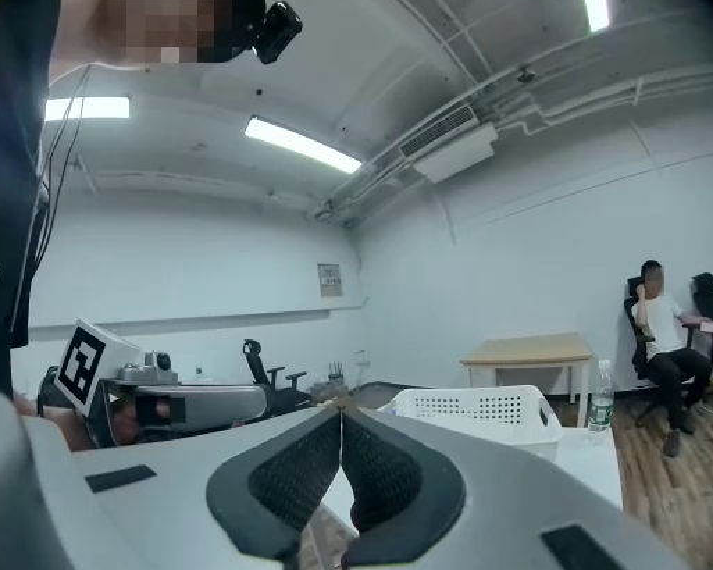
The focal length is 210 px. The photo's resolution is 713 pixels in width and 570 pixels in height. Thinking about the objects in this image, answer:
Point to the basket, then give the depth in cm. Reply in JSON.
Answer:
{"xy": [480, 405], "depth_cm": 45.7}

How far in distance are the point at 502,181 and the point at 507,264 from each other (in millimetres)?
1034

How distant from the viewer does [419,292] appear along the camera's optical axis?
9.990ft

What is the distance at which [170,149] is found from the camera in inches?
67.68

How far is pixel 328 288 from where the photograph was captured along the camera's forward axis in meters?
3.433

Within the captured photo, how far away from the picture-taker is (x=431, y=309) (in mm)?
2895

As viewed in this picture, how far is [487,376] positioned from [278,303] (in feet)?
9.487

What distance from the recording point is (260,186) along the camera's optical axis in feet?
8.338

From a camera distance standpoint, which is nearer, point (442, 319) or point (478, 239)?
point (478, 239)

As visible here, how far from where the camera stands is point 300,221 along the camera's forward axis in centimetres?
338.9

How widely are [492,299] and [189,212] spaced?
3998 millimetres

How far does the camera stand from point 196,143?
1.820 meters

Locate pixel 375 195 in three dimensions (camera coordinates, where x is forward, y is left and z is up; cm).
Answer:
(356.3, -34.8, 156.2)

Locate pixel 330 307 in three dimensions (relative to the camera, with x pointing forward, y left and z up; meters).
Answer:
(3.369, 0.426, -0.370)

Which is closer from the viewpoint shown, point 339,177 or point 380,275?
point 339,177

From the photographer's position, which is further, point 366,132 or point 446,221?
point 446,221

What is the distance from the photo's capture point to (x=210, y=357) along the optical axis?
211.3 cm

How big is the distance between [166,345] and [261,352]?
120.2 centimetres
